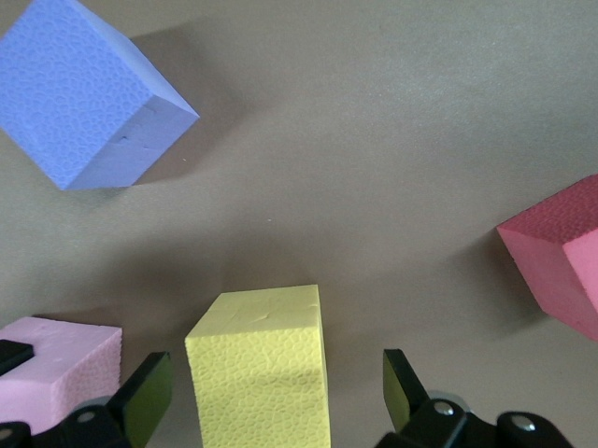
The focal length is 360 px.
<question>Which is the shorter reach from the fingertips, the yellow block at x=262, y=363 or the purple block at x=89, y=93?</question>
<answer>The yellow block.</answer>
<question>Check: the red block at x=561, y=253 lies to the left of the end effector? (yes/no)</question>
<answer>No.</answer>
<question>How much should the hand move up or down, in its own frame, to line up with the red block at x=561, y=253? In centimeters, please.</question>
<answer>Up 4.8 cm.</answer>
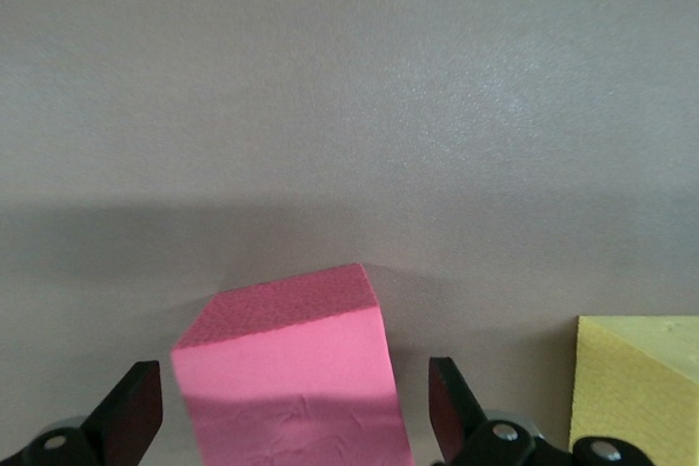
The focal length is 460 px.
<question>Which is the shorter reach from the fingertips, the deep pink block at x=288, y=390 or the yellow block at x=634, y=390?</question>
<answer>The deep pink block.</answer>
